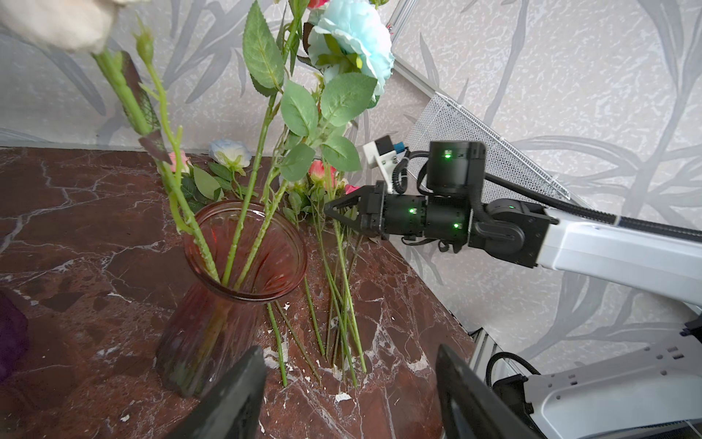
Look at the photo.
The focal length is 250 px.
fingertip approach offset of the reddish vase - 9.6 cm
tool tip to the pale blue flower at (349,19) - 21.3 cm
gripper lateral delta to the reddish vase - left 12.3 cm
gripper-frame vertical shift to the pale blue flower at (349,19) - up 13.0 cm
